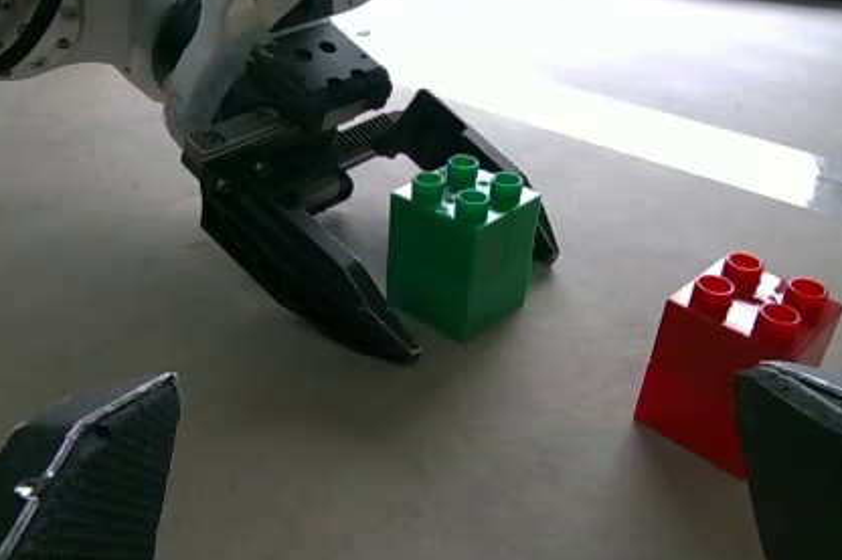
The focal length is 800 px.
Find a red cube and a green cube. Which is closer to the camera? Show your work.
Red cube: at (737, 316), depth ~ 18.5 cm
Green cube: at (464, 221), depth ~ 21.9 cm
Depths: 18.5 < 21.9
Answer: red cube
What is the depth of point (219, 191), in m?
0.235
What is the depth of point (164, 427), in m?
0.095
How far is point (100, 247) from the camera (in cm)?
26.3
